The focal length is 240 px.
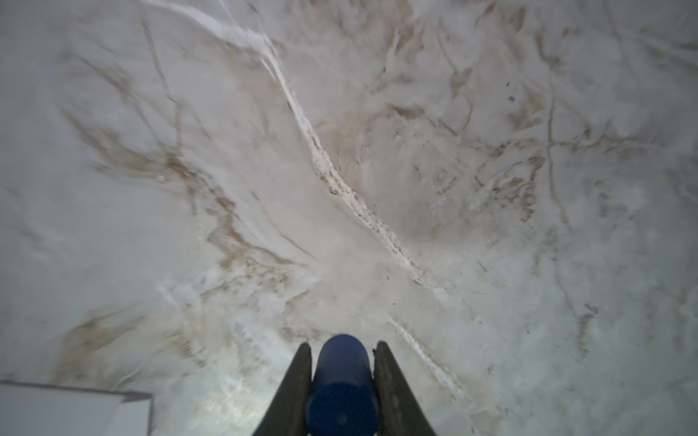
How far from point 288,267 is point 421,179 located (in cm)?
10.8

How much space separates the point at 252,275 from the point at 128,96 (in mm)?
148

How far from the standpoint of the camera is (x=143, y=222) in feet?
0.557

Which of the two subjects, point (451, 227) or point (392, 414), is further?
point (451, 227)

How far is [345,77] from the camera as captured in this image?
0.567ft

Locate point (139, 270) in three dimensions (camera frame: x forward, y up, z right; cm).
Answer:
(16.9, -3.5, -14.1)

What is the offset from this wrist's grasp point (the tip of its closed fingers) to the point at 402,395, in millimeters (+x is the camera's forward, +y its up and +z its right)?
(-27, 4, 17)

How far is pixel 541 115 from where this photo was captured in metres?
0.171

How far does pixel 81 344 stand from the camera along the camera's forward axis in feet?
0.548

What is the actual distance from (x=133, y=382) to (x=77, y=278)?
0.077 metres

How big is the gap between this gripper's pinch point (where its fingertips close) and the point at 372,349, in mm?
81

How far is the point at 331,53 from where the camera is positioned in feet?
0.570

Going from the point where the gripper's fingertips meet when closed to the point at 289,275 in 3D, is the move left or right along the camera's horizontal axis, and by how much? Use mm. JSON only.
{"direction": "left", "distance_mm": 36}

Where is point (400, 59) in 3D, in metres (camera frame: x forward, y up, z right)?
(0.173, 0.104, 0.040)

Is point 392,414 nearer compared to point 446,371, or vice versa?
point 392,414

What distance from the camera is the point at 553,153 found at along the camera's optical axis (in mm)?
170

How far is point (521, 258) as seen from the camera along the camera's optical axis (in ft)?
0.549

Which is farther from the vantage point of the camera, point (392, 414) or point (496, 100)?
point (496, 100)

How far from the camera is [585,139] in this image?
170 mm

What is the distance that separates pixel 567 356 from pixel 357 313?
144mm

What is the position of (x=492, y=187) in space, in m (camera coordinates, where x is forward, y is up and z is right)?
(0.169, 0.018, 0.103)

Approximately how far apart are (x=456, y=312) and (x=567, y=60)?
0.602 feet

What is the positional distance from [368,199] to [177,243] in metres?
0.135

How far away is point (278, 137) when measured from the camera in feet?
0.563

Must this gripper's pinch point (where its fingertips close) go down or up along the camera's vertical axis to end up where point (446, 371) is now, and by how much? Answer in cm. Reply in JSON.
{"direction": "down", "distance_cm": 4.8}
